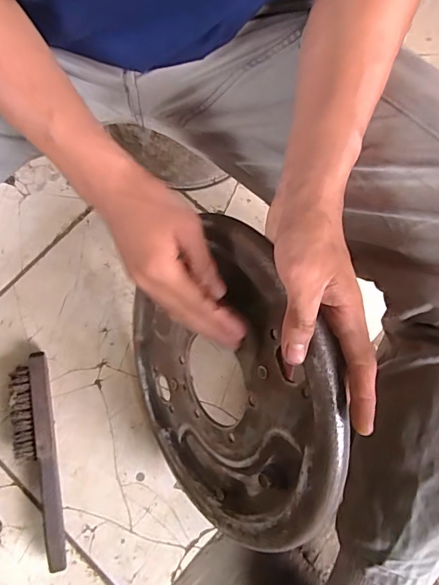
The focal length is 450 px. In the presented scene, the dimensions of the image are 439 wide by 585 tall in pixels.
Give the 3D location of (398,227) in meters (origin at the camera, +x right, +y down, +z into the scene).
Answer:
(0.139, -0.051, 0.350)

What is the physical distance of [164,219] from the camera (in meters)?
0.34

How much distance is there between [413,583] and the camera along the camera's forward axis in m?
0.40

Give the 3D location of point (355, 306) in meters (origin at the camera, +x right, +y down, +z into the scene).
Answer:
(0.089, 0.009, 0.295)

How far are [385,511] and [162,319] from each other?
0.29m

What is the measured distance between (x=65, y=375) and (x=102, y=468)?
0.12m

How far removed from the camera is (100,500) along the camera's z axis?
53.1 centimetres

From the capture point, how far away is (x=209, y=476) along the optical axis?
0.46m

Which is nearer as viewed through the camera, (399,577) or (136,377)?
(399,577)

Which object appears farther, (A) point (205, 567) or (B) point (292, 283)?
(A) point (205, 567)

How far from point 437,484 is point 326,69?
33.1 centimetres

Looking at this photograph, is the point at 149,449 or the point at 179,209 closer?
the point at 179,209

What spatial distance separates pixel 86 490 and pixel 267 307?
0.34m

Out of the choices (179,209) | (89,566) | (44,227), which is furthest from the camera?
(44,227)

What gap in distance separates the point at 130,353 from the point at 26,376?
12.5cm

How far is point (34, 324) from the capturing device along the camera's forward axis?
0.58 m

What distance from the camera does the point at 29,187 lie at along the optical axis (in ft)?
2.09

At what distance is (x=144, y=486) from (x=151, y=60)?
456mm

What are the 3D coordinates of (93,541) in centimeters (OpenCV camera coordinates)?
(-14.6, 28.8, 52.0)

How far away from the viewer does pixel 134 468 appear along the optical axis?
532 mm

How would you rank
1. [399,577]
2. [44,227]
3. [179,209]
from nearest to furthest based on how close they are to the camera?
[179,209] → [399,577] → [44,227]

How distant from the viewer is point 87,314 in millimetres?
587

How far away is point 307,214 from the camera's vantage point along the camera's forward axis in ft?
0.97
